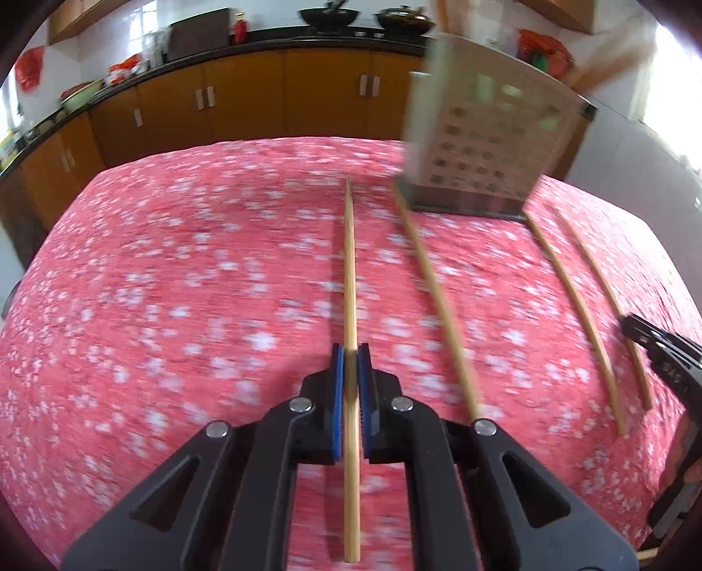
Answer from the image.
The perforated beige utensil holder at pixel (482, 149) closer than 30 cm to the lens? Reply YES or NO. YES.
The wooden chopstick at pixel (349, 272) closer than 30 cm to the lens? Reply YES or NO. YES.
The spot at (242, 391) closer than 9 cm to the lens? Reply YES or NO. NO.
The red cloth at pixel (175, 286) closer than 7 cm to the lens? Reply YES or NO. NO.
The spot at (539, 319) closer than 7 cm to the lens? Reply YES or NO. NO.
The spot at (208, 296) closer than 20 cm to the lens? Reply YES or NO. YES.
